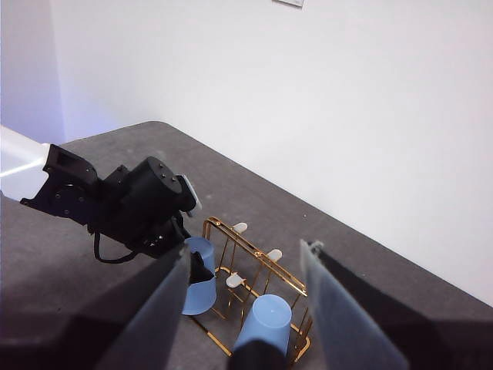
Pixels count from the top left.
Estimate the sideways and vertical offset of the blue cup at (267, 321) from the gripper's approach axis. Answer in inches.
Right: 0.8 in, down: 10.6 in.
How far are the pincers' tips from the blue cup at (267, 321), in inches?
14.6 in.
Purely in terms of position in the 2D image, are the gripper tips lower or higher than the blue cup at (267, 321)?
Higher.
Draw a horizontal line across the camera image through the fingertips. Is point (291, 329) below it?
Yes.
